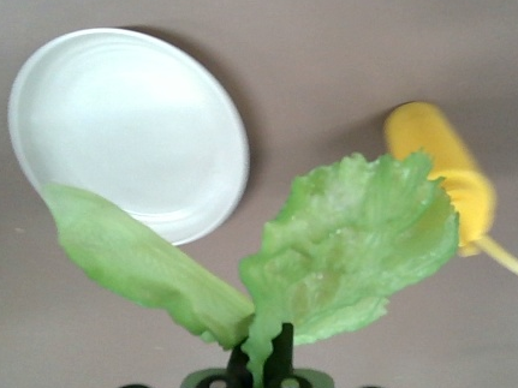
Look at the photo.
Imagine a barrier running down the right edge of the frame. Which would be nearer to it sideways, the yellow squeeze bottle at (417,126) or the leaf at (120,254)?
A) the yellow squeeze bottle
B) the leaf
A
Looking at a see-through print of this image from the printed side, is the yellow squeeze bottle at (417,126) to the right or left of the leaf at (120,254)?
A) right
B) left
A
